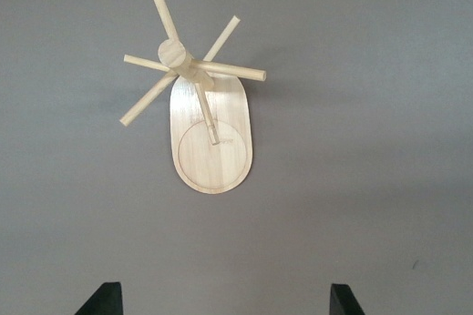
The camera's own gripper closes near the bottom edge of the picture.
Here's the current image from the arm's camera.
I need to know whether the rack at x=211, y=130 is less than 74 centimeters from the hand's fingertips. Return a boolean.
True
